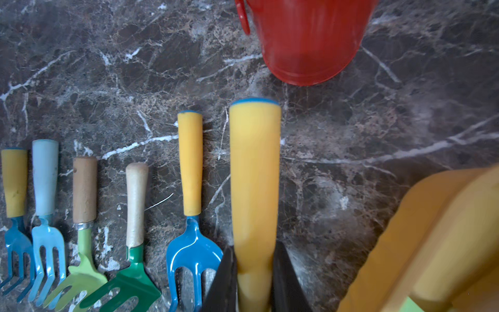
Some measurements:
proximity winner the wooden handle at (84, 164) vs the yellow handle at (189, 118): the yellow handle
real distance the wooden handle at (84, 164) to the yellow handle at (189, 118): 16 cm
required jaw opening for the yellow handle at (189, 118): 2 cm
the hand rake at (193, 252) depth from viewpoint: 19 cm
